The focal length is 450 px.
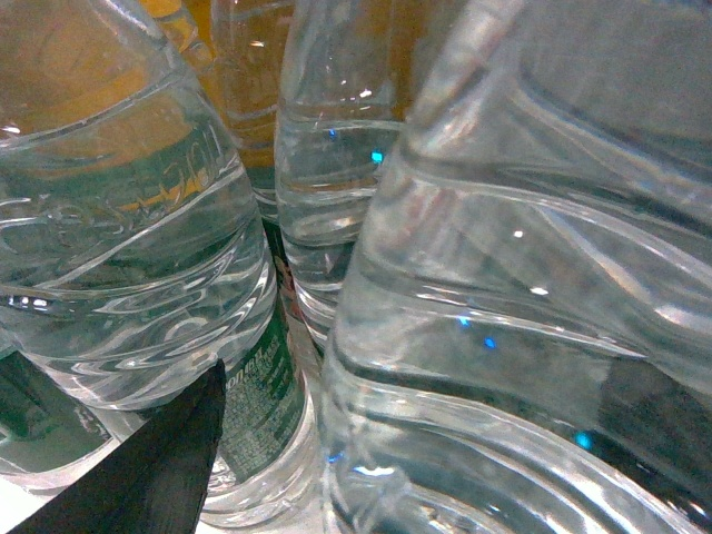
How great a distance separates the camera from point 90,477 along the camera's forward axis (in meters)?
0.068

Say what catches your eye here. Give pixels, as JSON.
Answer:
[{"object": "water", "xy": [523, 333]}]

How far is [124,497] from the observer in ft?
0.209

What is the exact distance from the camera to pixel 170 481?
0.076 meters

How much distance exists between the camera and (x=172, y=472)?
7.6 cm

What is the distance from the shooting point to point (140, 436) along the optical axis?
2.99 inches
